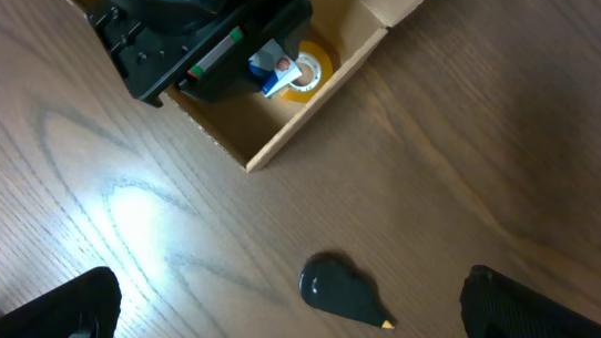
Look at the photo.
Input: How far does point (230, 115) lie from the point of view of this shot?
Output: About 32.8 centimeters.
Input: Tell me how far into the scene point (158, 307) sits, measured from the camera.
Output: About 33.0 centimeters.
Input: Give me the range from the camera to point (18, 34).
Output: About 32.3 centimeters.
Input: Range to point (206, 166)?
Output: About 33.1 centimeters.
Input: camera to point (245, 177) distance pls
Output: About 33.3 centimeters.
